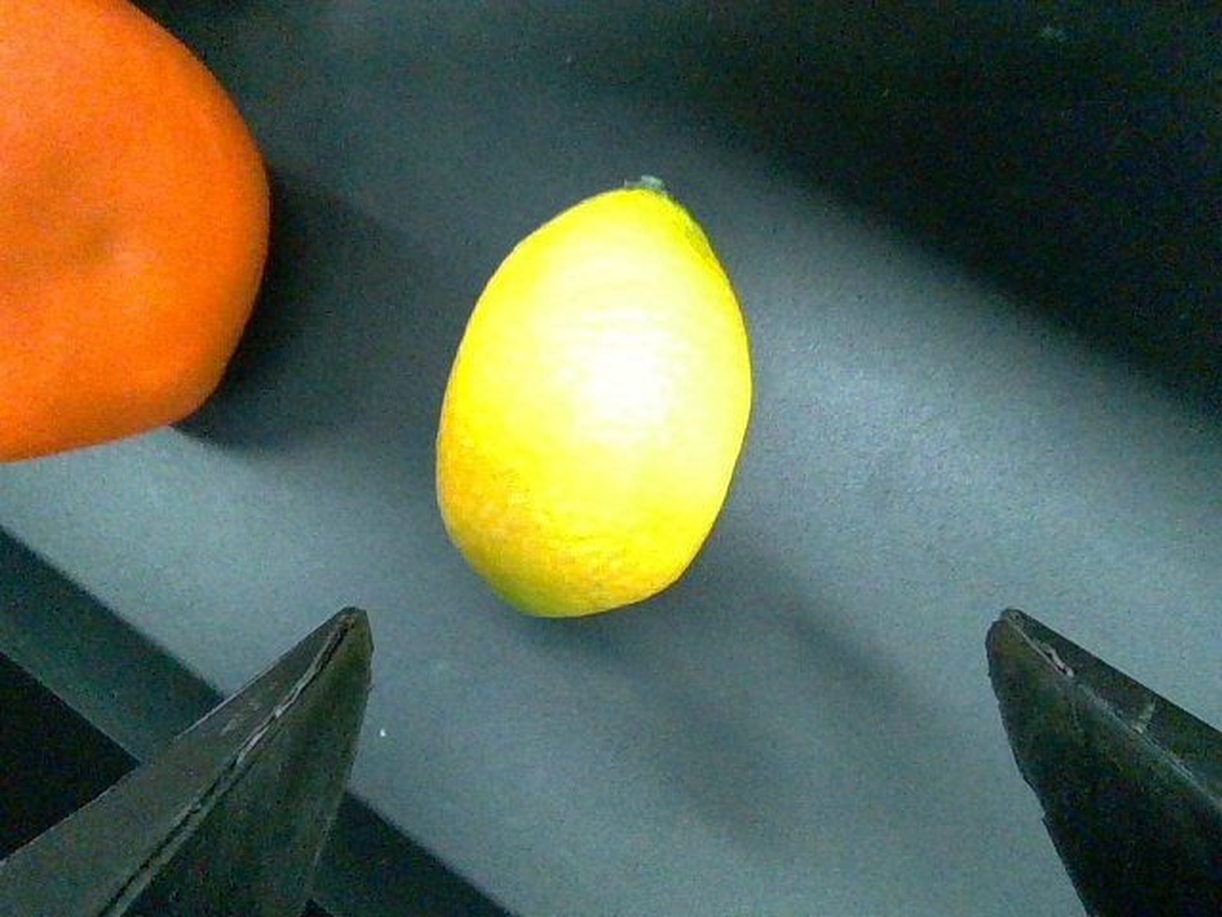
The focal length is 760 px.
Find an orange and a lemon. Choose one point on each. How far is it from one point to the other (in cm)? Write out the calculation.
Orange: pixel (98, 230), depth ≈ 12.6 cm
Lemon: pixel (594, 402), depth ≈ 12.4 cm
Offset across the image ≈ 8.8 cm
Depth offset = 12.6 − 12.4 = 0.2 cm
Distance = √(offset across the image² + depth offset²) = √(8.8² + 0.2²) = 8.8 cm
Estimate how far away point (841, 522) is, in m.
0.162
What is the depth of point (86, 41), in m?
0.124
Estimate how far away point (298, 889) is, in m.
0.082
